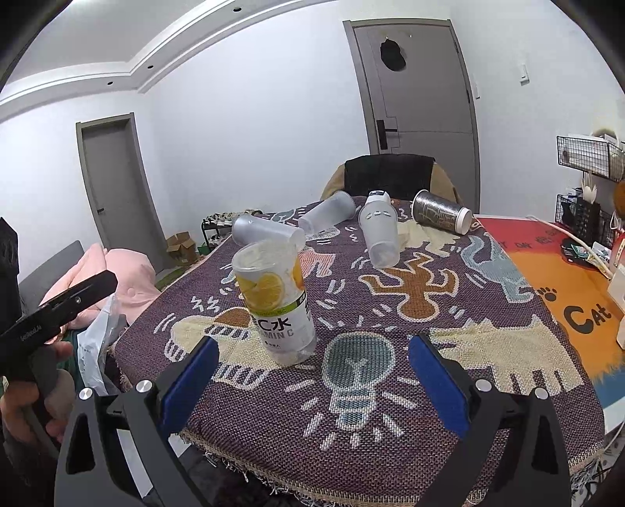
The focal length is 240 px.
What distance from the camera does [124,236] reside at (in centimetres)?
206.9

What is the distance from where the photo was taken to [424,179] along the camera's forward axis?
0.683 metres

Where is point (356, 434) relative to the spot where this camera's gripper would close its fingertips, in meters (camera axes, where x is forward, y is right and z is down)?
(0.040, 0.037, 0.108)

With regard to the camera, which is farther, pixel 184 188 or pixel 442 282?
pixel 184 188

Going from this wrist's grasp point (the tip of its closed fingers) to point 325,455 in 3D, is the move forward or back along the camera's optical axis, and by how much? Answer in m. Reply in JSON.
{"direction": "forward", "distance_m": 0.025}

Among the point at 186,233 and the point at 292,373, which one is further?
the point at 186,233

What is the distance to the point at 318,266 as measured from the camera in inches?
17.78

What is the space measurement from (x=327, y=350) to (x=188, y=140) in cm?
258.7

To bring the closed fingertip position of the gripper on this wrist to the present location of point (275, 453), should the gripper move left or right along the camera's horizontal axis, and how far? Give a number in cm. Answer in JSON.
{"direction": "left", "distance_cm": 3.3}

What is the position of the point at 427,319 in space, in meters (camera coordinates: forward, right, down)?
(0.275, 0.146, 0.066)

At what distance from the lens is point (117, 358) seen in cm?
29.0

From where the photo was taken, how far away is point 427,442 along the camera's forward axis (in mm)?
143

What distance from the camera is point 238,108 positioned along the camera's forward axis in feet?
5.682

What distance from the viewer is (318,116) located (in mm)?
1626

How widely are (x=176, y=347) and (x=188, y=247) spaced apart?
2562 millimetres

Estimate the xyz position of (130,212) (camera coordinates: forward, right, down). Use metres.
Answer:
(2.122, -2.089, -0.636)

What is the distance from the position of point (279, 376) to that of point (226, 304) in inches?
7.62

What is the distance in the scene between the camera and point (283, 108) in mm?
1654

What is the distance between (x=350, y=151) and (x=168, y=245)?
235.1 cm

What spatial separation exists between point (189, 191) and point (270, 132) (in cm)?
117.0

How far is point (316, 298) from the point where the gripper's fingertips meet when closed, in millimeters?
234

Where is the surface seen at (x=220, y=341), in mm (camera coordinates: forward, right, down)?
(303, -127, 101)

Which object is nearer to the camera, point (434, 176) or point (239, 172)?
point (434, 176)

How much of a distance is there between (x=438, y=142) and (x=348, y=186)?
124.5 cm

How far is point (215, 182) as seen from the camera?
2172mm

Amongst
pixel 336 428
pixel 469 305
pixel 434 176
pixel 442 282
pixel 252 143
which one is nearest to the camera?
pixel 336 428

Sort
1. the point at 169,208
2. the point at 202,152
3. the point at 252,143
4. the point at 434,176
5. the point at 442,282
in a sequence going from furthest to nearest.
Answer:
the point at 169,208, the point at 202,152, the point at 252,143, the point at 434,176, the point at 442,282
